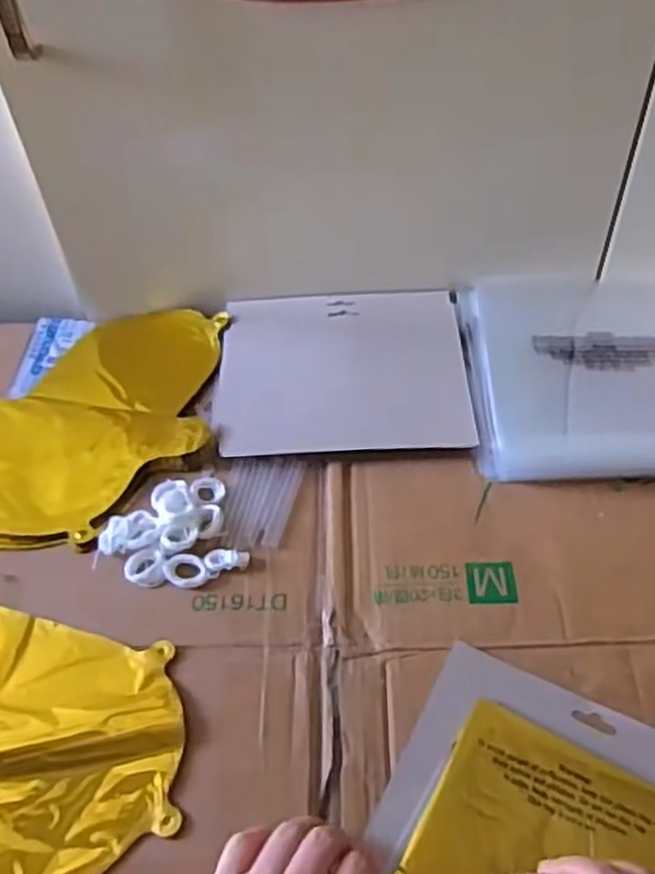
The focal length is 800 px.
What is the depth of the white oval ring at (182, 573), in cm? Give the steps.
Opposite edges: (162, 571), (207, 571)
Real span ~ 3.0 cm
Span in pixels = 207 - 162 = 45 px
Distance from the camera = focal length * real span / span in pixels = 800 * 3.0 / 45 = 53.3 cm
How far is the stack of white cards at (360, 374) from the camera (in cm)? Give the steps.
Opposite edges: (213, 391), (468, 381)
Real span ~ 20.7 cm
Span in pixels = sqrt((468 - 213)**2 + (391 - 381)**2) = 255 px
Distance from the camera = focal length * real span / span in pixels = 800 * 20.7 / 255 = 64.9 cm
